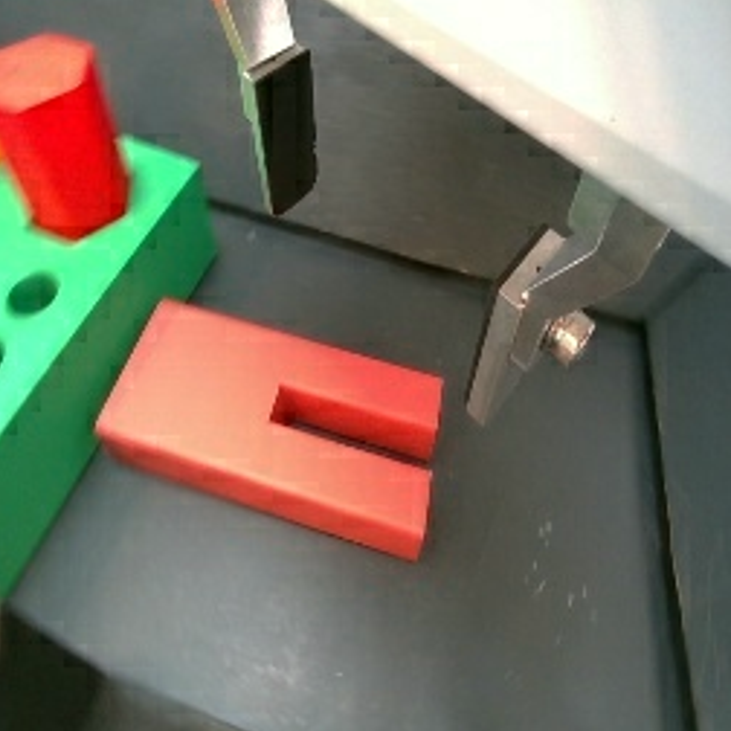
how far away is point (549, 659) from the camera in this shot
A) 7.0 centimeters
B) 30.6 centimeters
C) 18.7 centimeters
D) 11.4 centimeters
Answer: C
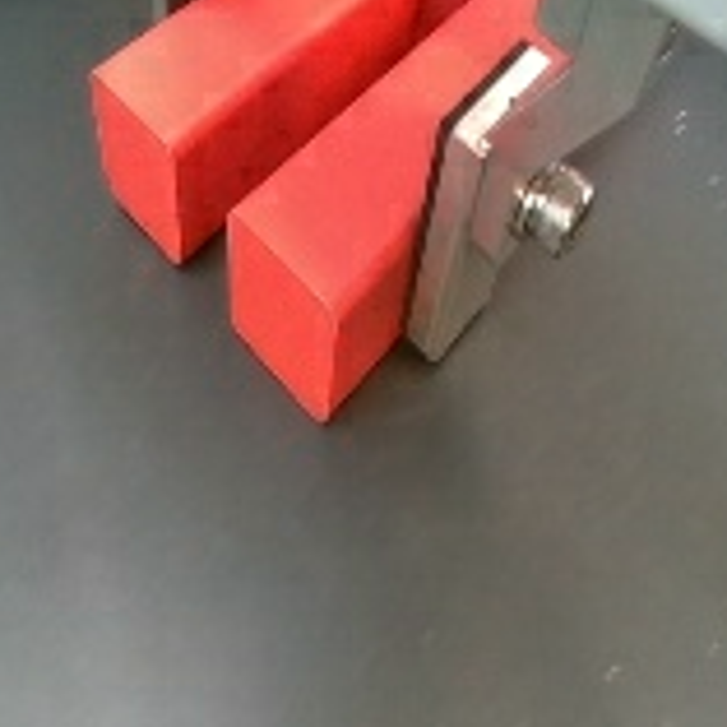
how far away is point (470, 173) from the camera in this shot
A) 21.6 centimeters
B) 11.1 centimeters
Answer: B
